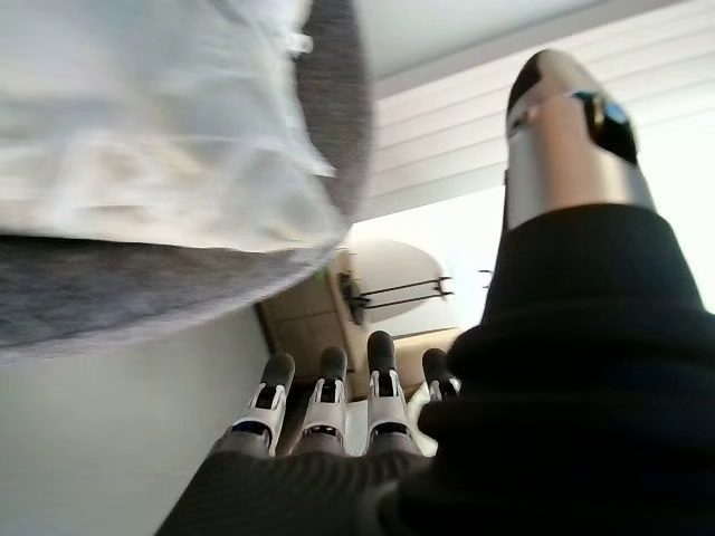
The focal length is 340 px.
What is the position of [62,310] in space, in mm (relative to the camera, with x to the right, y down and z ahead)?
(-162, 23, 190)

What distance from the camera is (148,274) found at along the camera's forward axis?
0.216m

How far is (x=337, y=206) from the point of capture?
1.326 feet

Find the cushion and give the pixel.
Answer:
[156,123]

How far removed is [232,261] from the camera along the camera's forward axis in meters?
0.262

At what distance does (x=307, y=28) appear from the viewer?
1.591 ft

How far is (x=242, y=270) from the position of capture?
27.0 centimetres

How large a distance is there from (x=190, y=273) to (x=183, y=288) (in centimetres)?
1.2

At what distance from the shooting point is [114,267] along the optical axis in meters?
0.203

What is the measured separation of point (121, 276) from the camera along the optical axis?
205 millimetres

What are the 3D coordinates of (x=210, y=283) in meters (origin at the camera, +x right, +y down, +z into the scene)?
(-0.103, 0.009, 0.249)

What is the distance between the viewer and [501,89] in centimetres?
114.2
